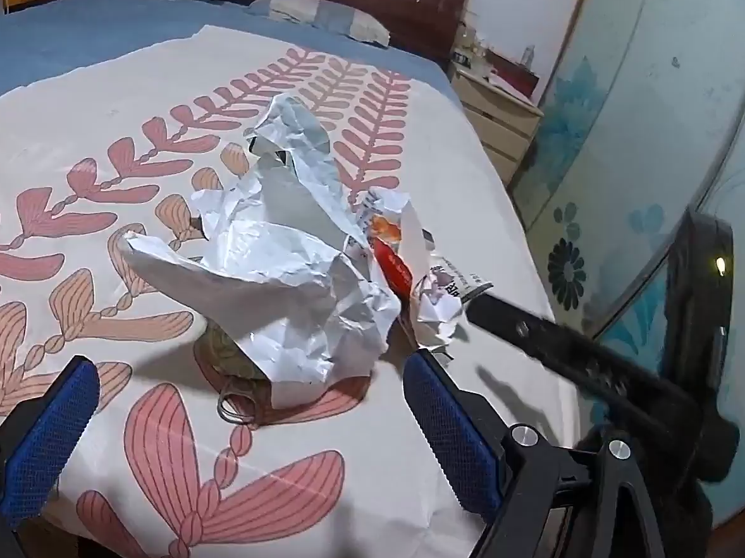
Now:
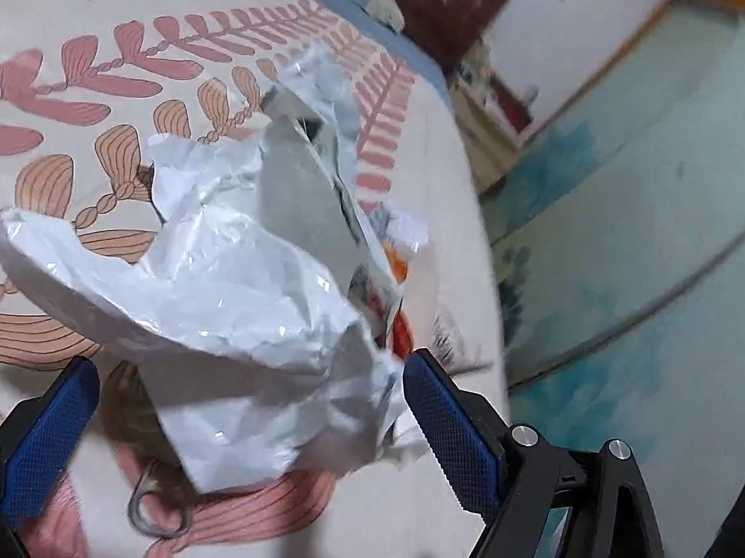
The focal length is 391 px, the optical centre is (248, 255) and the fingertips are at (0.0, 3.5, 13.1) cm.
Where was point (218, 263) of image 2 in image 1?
[250, 251]
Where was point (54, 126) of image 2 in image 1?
[121, 206]
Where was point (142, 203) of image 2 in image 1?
[198, 239]
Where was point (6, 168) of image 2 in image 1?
[97, 239]
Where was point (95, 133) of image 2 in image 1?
[153, 205]
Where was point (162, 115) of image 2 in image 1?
[198, 180]
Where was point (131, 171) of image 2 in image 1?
[185, 222]
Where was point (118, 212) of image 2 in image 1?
[183, 249]
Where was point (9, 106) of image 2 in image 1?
[84, 201]
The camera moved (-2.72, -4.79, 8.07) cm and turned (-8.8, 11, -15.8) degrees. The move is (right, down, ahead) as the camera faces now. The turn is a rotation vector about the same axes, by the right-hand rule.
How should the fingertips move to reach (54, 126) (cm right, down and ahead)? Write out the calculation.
Same point in image 1: (121, 206)
Lens distortion: too large to triangulate
Depth by eye ≈ 22.2 cm
Right of the camera ≈ -12.7 cm
Down from the camera ≈ -8.5 cm
Offset = (right, down, depth) - fingertips = (-12.7, -8.5, 22.2) - (0.0, 3.5, 13.1) = (-12.7, -12.0, 9.1) cm
If I closed now, would that point be between the fingertips? no
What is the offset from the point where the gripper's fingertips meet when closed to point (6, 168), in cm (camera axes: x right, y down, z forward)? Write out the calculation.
Same point in image 1: (97, 239)
Lens distortion: too large to triangulate
Depth by eye ≈ 18.2 cm
Right of the camera ≈ -13.4 cm
Down from the camera ≈ -4.8 cm
Offset = (right, down, depth) - fingertips = (-13.4, -4.8, 18.2) - (0.0, 3.5, 13.1) = (-13.4, -8.3, 5.1) cm
If I closed now, would that point be between the fingertips? no
